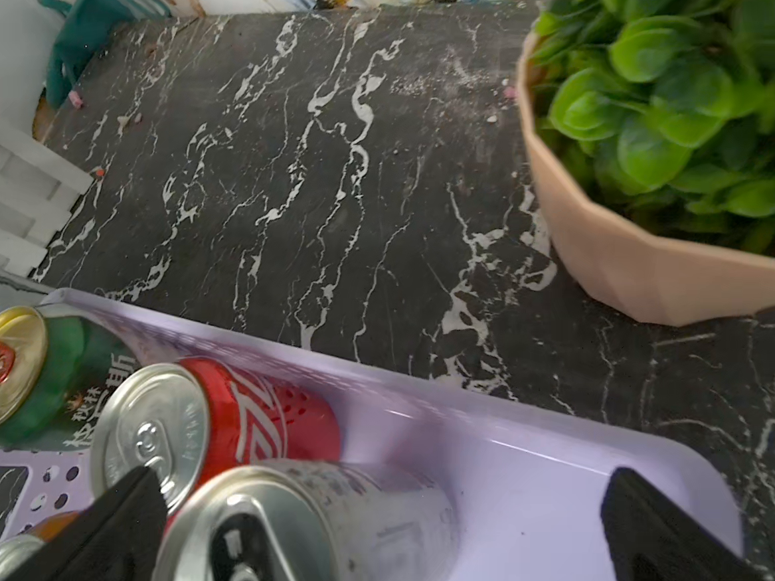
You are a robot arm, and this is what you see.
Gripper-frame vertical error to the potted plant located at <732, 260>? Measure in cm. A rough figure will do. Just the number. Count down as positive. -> -3
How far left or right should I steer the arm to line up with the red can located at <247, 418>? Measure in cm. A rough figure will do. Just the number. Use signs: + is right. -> -6
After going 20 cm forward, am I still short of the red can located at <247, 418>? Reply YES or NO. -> NO
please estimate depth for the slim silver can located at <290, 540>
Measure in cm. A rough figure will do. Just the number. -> 11
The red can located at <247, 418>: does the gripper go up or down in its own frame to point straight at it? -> down
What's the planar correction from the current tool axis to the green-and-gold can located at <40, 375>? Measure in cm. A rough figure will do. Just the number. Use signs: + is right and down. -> (-16, 6)
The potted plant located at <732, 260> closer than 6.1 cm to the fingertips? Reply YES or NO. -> NO
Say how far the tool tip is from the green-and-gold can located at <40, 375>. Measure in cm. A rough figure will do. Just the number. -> 20
